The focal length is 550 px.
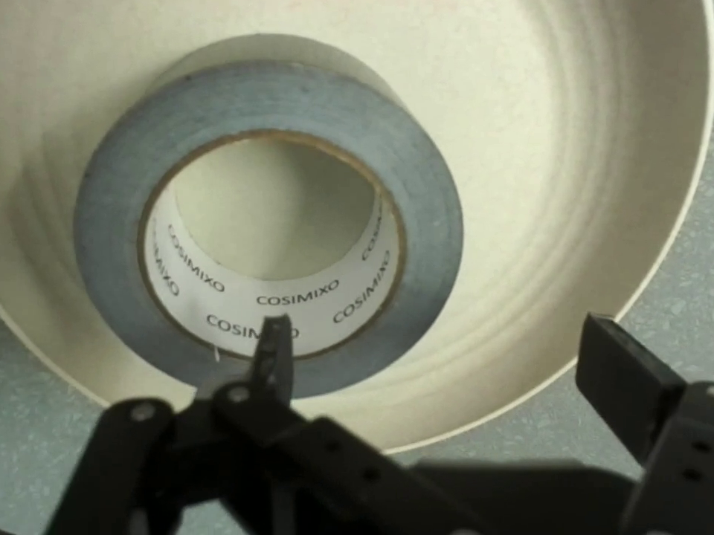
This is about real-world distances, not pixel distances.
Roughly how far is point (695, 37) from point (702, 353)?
17.6 cm

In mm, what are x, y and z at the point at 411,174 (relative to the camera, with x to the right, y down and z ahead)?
(15, -26, 156)

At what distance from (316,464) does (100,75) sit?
15.8cm

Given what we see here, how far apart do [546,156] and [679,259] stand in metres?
0.090

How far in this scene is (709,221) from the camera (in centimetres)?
24.8

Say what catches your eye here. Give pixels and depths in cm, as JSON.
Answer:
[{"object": "tape roll", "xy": [427, 223], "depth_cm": 16.4}]

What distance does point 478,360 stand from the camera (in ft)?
0.840

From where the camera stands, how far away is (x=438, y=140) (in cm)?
21.3

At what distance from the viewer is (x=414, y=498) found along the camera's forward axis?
0.078 m

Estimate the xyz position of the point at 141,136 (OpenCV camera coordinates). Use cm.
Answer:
(-5.7, -3.5, 14.3)

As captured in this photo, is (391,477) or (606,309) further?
(606,309)

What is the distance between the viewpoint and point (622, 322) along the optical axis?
271mm

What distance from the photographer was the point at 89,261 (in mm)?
158

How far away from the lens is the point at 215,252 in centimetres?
22.1

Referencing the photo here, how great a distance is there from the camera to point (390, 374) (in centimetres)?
26.2

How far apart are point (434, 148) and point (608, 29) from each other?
88 mm

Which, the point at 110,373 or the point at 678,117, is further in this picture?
the point at 110,373

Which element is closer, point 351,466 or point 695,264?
point 351,466
